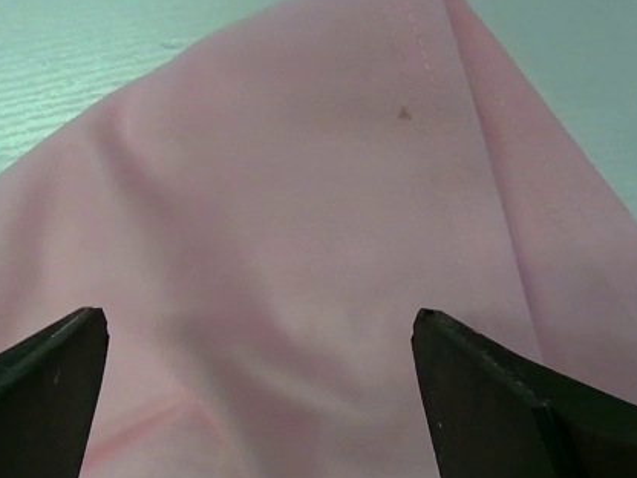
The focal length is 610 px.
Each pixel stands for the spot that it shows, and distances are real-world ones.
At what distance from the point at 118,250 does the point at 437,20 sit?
0.415ft

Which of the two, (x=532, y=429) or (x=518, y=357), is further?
(x=518, y=357)

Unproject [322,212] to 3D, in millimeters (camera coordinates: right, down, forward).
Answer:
(1, -9, 197)

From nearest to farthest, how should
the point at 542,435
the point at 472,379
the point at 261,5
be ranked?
1. the point at 542,435
2. the point at 472,379
3. the point at 261,5

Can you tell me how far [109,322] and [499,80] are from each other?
0.148 m

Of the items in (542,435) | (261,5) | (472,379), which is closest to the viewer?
(542,435)

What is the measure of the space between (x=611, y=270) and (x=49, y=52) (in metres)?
0.196

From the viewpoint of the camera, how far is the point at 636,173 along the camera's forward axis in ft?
0.648

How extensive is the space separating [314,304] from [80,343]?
0.088 m

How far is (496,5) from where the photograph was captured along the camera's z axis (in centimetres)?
19.4

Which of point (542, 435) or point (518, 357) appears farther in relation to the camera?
point (518, 357)

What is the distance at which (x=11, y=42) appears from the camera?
194 mm

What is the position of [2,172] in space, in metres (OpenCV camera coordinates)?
(-0.108, -0.023, 0.196)

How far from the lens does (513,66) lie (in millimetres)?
195

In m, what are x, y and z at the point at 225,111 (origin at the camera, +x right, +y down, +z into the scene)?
(-0.030, -0.042, 0.196)

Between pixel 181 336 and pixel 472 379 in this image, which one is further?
pixel 181 336

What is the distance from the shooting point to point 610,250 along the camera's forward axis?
0.651 feet

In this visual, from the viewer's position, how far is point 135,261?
19.5 cm

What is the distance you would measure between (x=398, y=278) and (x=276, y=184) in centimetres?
5.0

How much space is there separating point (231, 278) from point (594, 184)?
0.118 meters

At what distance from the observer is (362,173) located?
0.197 m

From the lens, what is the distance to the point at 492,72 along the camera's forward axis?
195 millimetres

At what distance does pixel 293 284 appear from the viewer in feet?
0.648
